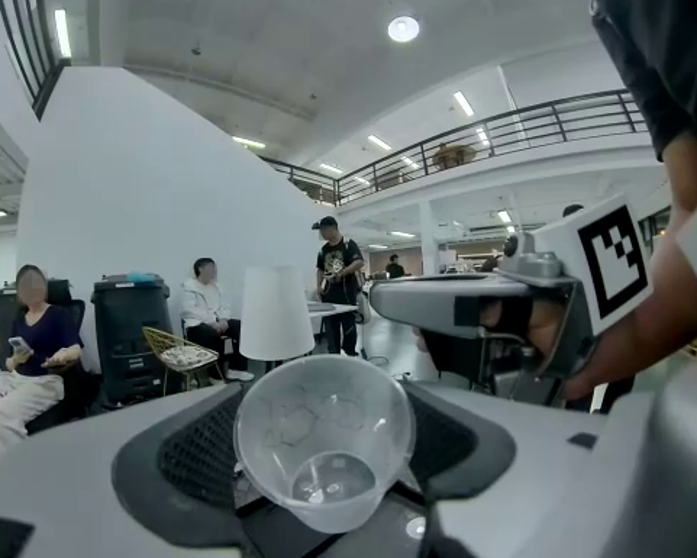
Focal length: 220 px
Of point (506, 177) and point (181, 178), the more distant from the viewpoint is point (506, 177).
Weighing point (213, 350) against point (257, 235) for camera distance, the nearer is point (213, 350).
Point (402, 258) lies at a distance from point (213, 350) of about 7.32 metres.
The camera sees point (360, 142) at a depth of 6.74 metres.
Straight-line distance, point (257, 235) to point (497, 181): 3.88 metres.
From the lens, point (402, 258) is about 8.08 metres away.
